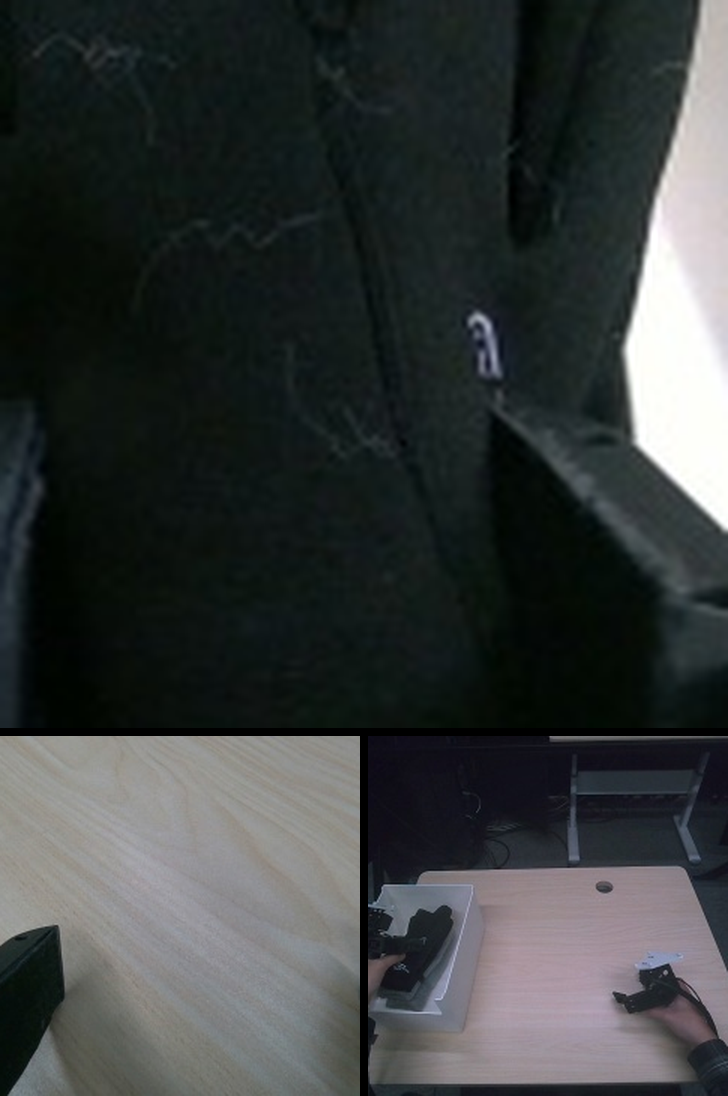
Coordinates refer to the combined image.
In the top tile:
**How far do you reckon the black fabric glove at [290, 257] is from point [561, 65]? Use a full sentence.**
In the real scene, the black fabric glove at [290, 257] and point [561, 65] are separated by 3.9 cm, point to point.

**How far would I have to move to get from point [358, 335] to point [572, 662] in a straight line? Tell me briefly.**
The distance from point [358, 335] to point [572, 662] is 2.9 cm.

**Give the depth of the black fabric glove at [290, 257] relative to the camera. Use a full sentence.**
From the lens, the black fabric glove at [290, 257] is about 9.7 cm away.

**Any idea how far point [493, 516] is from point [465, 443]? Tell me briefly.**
distance from point [493, 516] to point [465, 443] is roughly 0.6 cm

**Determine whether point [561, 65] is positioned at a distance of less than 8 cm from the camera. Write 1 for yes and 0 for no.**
0

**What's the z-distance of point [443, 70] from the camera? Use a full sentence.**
From the viewpoint of this photo, point [443, 70] is 10.6 cm away.

